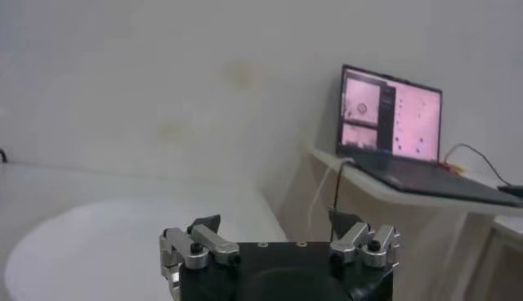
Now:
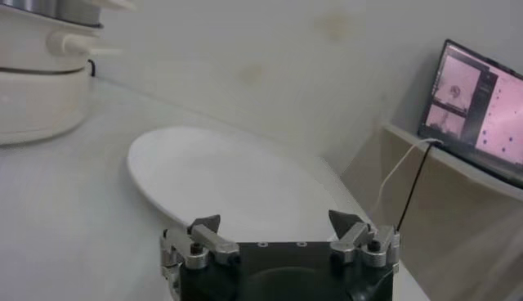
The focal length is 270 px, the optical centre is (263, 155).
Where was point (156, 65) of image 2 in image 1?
[71, 138]
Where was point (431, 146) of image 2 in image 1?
[343, 166]
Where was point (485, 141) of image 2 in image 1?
[399, 147]
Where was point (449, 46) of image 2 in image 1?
[347, 70]
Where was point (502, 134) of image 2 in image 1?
[413, 137]
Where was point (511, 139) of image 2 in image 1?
[421, 140]
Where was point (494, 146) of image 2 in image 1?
[409, 149]
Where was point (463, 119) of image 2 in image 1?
[375, 131]
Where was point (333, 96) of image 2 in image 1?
[255, 133]
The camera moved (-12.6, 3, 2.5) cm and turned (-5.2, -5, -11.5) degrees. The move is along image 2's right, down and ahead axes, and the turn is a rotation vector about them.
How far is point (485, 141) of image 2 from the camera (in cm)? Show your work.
Same point in image 1: (399, 147)
Lens distortion: small
With the camera's turn undone = (399, 147) rotated by (5.2, 5, 11.5) degrees = (431, 153)
Disparity in x = 431 - 485 = -54 px
Pixels from centre = 431 - 263 = 168 px
Depth = (focal length × move right - pixels from centre × move ahead) / disparity = (270 × (-12.6) - 168 × 2.5) / (-54) = (-3402 - 420) / (-54) = -3822 / (-54) = 70.8 cm
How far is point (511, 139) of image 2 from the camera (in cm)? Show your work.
Same point in image 1: (421, 140)
Lens distortion: small
With the camera's turn undone = (421, 140) rotated by (5.2, 5, 11.5) degrees = (457, 150)
Disparity in x = 457 - 511 = -54 px
Pixels from centre = 457 - 263 = 194 px
Depth = (focal length × move right - pixels from centre × move ahead) / disparity = (270 × (-12.6) - 194 × 2.5) / (-54) = (-3402 - 485) / (-54) = -3887 / (-54) = 72.0 cm
